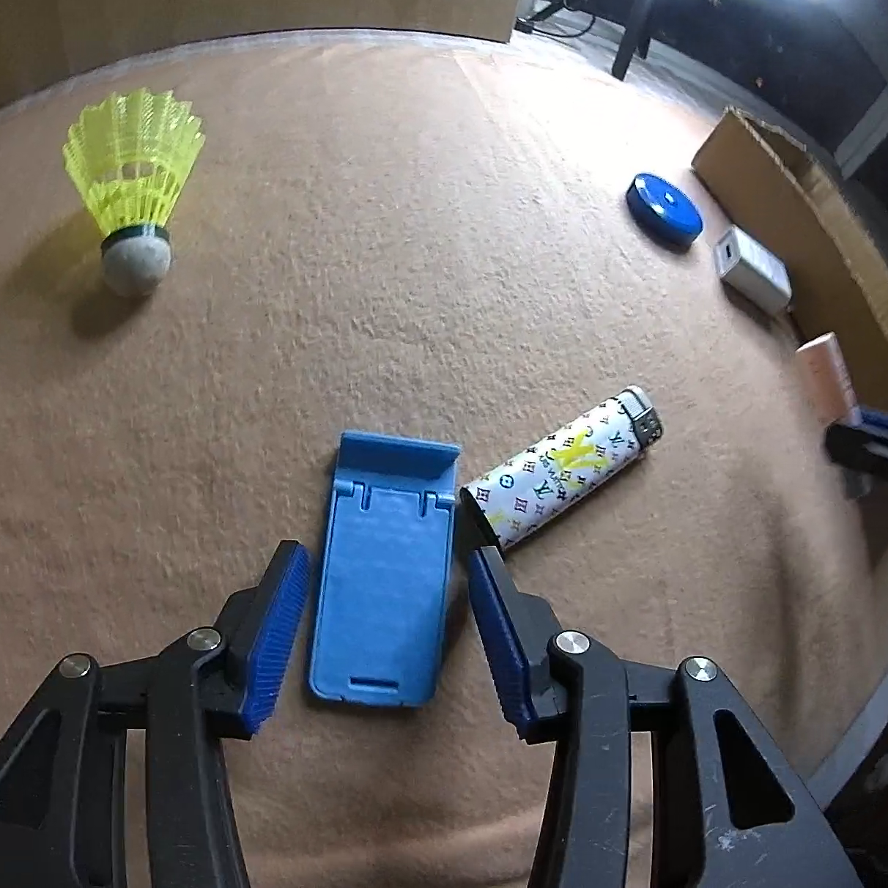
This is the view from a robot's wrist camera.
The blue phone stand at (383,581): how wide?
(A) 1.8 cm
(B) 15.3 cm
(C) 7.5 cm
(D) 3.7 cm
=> D
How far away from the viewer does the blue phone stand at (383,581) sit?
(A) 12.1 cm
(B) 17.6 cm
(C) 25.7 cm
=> A
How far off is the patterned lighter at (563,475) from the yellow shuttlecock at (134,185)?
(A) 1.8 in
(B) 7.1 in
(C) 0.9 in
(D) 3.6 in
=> B
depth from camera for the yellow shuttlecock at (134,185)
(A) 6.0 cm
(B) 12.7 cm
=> B
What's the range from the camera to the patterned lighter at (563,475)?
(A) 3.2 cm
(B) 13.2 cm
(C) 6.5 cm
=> B
